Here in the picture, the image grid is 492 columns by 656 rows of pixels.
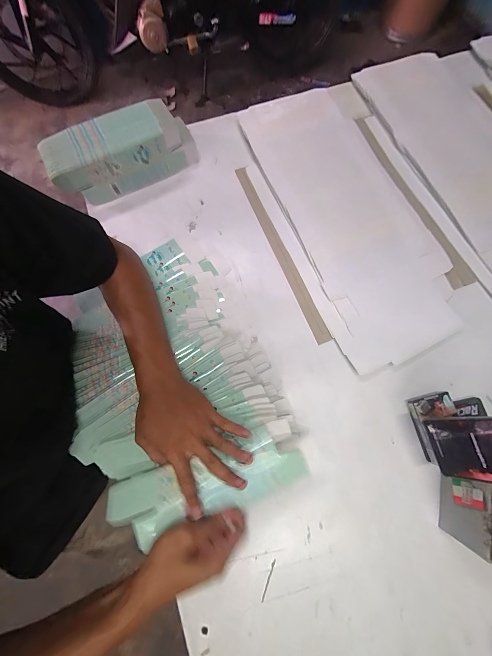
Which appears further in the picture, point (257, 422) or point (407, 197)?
point (407, 197)

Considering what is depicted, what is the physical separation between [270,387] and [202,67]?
1.98m

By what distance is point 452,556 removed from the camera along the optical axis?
37.0cm

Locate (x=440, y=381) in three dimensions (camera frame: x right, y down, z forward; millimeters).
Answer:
(330, 91, 433)

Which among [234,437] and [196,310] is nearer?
[234,437]

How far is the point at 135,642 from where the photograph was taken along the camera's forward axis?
0.81 m

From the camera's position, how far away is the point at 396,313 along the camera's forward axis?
455mm

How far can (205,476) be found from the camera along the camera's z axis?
1.069ft

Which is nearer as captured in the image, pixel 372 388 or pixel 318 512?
pixel 318 512

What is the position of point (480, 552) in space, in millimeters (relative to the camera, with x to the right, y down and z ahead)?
(287, 276, 311)

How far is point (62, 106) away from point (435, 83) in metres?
2.06

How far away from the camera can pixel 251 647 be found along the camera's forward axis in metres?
0.34

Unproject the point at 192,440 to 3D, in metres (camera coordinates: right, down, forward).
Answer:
(-0.068, 0.144, 0.325)

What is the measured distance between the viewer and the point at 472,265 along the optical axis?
1.561 feet

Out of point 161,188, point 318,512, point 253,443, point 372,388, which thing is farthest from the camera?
point 161,188

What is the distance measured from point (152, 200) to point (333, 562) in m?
0.71

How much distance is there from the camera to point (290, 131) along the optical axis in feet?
1.86

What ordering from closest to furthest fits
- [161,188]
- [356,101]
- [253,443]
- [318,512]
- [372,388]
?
[253,443] < [318,512] < [372,388] < [161,188] < [356,101]

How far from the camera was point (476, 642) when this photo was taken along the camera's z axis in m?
0.34

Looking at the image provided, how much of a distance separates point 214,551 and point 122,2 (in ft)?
7.07

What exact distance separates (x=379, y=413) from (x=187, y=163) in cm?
62.5

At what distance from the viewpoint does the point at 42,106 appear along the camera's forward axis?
64.61 inches

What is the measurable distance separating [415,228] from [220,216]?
385 millimetres
